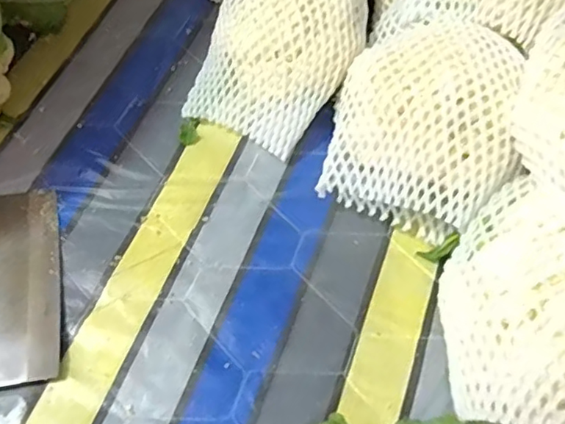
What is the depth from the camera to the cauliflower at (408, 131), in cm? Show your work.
Edge pixels: (432, 20), (432, 245)
Physical size parallel to the image plane ≈ 22.0 cm
Apparent size = 245 - 20 = 225 px
Focal length ≈ 570 px
Distance from the camera = focal length · physical size / apparent size = 570 · 22.0 / 225 = 55.7 cm
